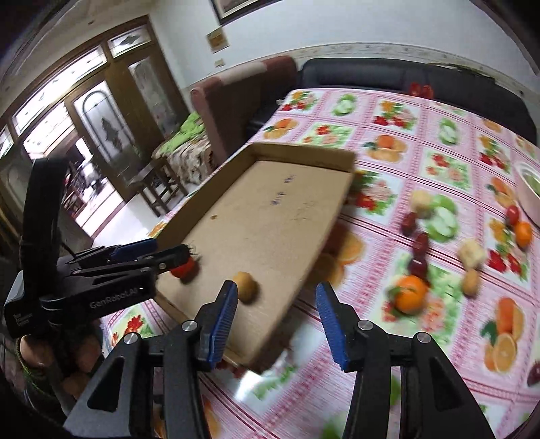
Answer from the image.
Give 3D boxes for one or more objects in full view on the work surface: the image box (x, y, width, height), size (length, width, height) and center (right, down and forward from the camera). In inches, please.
- orange tangerine: [394, 275, 34, 39]; [1.3, 1.2, 1.1]; [4.9, 2.7, 5.7] in

